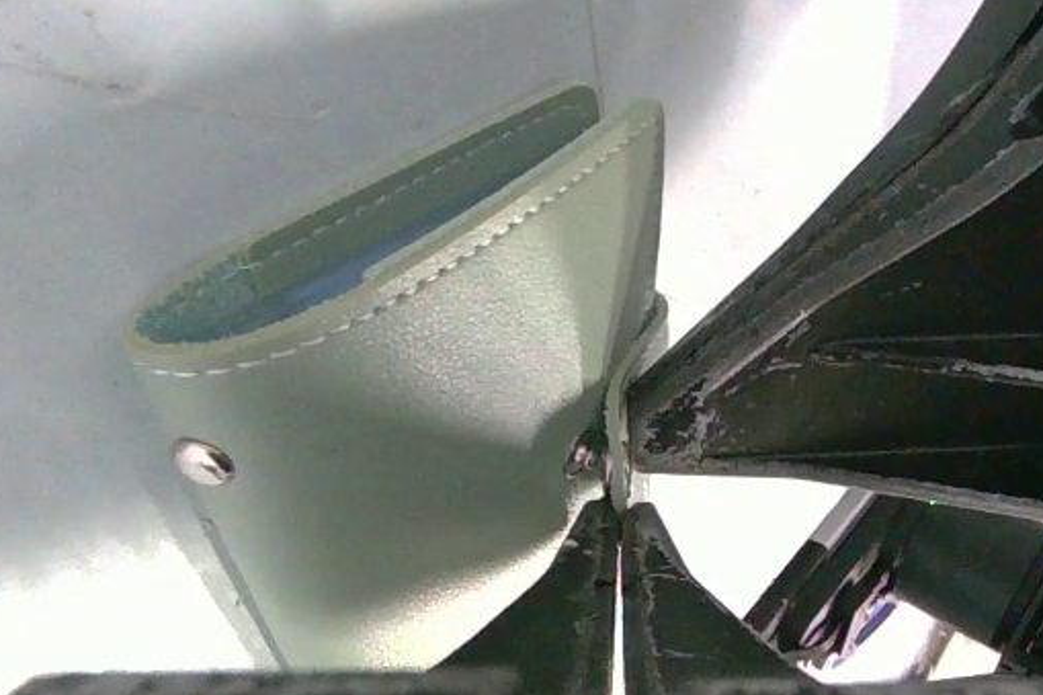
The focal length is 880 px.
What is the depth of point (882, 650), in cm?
47.1
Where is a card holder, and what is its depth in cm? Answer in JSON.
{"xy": [373, 355], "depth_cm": 9.7}
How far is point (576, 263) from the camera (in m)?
0.118
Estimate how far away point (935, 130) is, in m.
0.131
